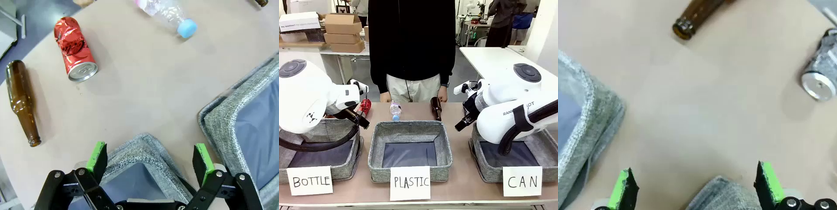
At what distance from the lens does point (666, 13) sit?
0.259m

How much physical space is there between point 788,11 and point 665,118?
0.249 meters

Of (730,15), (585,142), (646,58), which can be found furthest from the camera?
(730,15)

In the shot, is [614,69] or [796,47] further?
[796,47]

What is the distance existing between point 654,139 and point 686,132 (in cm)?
3.6

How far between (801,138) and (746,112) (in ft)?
0.282

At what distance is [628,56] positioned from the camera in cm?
24.3

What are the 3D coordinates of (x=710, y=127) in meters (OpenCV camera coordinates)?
(0.015, 0.025, 0.250)

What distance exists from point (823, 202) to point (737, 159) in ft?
0.535

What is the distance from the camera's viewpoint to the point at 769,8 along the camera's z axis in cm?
30.1

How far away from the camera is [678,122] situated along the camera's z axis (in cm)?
24.5

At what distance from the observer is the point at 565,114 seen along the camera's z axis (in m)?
0.210

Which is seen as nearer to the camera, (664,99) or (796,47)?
(664,99)

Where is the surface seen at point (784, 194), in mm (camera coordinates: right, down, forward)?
(45, 45, 100)

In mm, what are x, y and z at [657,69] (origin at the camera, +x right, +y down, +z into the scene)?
(-46, -42, 249)

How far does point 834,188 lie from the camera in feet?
0.860

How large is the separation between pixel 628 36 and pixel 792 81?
0.219 m

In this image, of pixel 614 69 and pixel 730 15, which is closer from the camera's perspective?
pixel 614 69

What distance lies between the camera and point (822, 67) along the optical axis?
0.257 meters

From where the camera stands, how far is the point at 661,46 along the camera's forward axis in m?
0.253

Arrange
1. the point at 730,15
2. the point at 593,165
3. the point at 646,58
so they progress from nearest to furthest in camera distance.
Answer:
1. the point at 593,165
2. the point at 646,58
3. the point at 730,15

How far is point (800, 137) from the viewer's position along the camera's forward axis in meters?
0.267

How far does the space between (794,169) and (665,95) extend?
0.186 m
